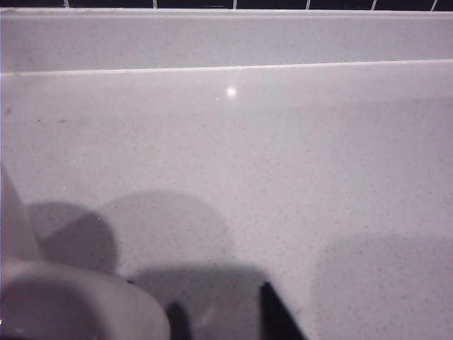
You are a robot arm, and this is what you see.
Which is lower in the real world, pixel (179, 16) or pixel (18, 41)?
Pixel (18, 41)
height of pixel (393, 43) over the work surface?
About 25 mm
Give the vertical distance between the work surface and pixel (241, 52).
About 19 mm
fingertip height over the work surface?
About 58 mm
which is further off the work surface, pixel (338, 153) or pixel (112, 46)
Pixel (112, 46)
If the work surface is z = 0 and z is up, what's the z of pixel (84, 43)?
About 30 mm
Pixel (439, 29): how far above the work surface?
About 41 mm
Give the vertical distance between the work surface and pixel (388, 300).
About 0 mm
